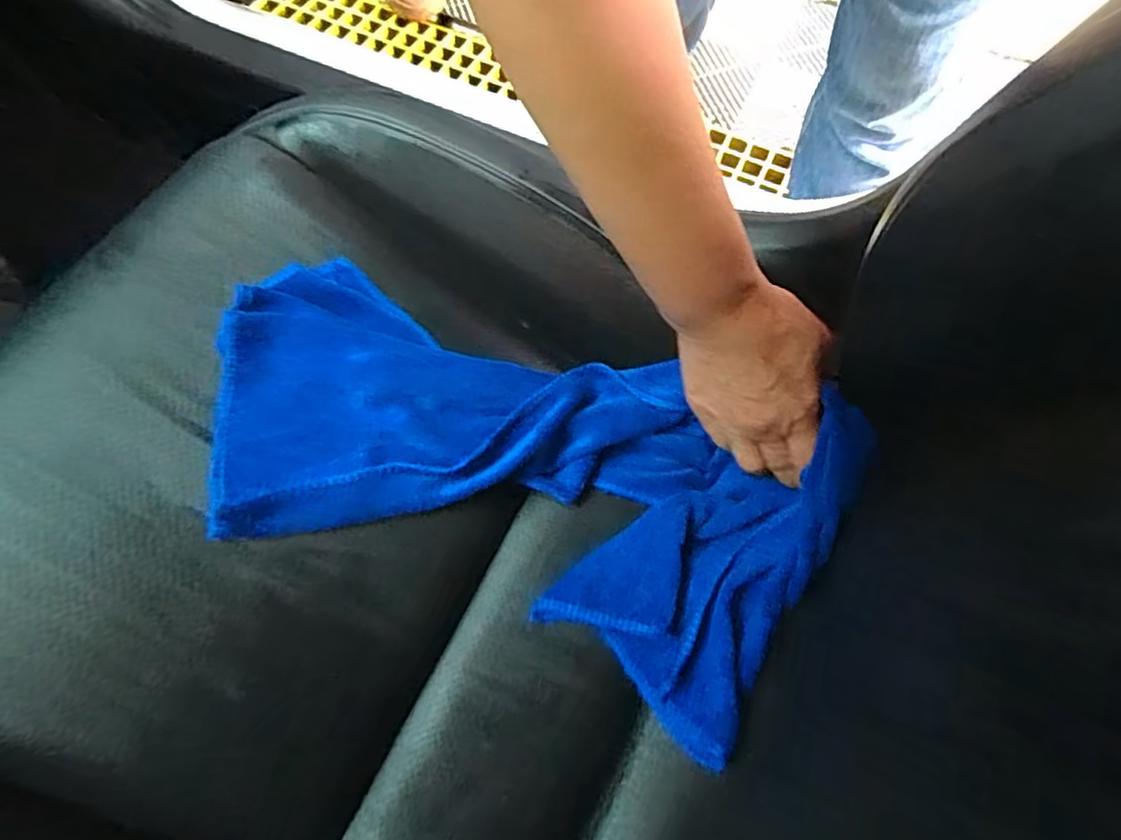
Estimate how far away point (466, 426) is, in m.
0.32
